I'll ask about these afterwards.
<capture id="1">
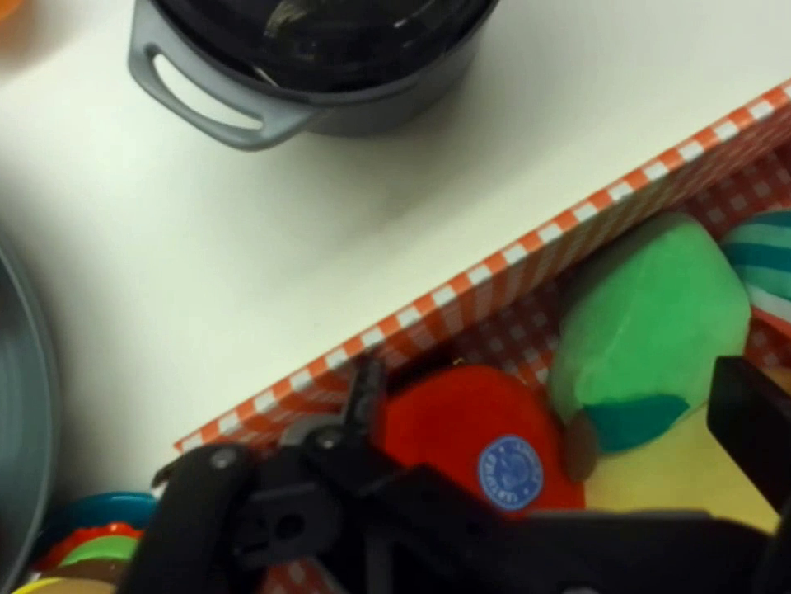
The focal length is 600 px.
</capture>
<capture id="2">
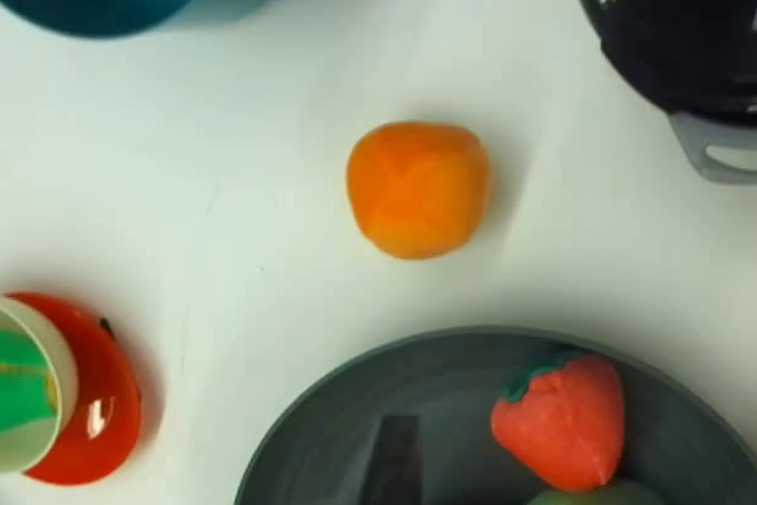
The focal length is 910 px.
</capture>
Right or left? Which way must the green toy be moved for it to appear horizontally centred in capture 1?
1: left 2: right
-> 1
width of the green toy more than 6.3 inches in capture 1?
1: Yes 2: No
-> 2
